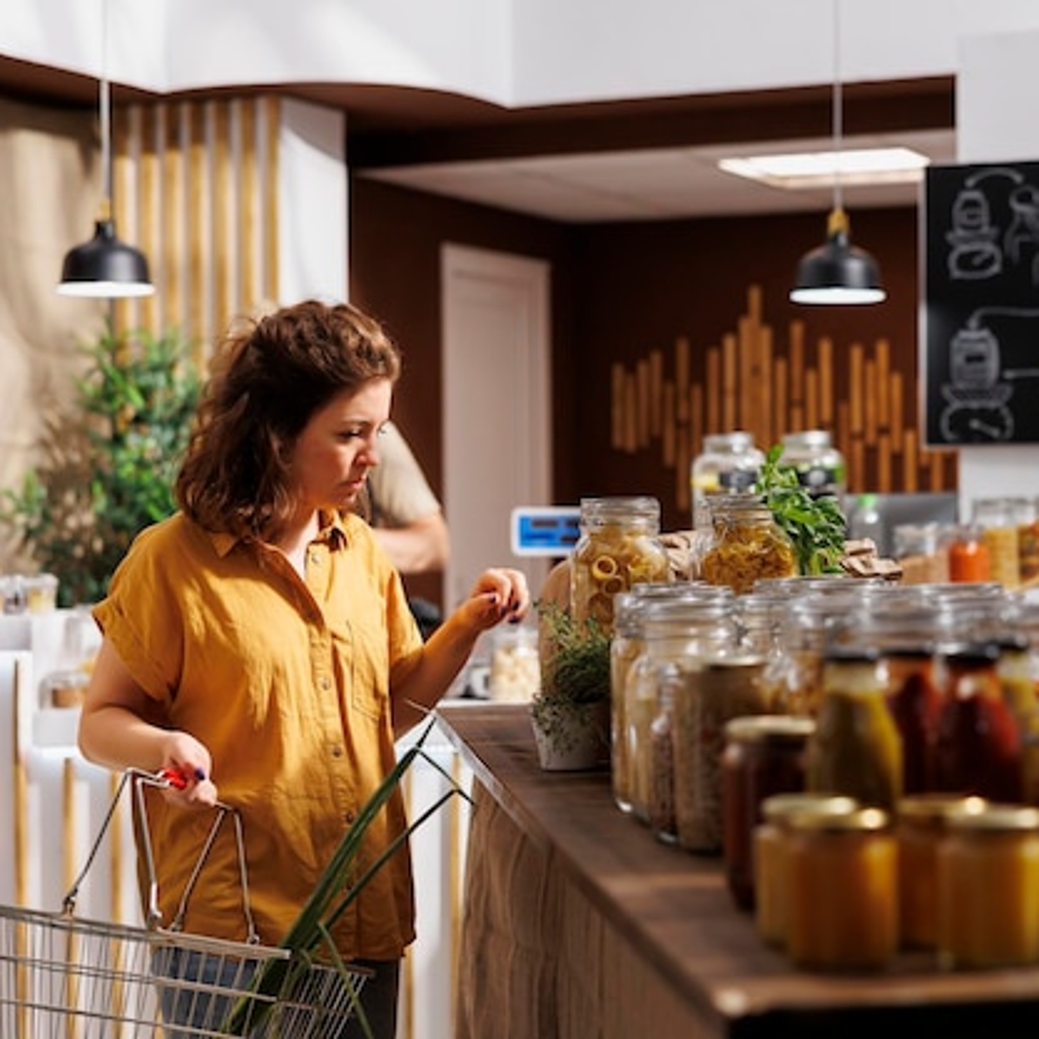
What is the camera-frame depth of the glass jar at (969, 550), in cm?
616.8
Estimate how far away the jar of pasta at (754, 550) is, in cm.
272.9
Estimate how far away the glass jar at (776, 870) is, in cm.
156.4
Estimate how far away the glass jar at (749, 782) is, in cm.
173.5
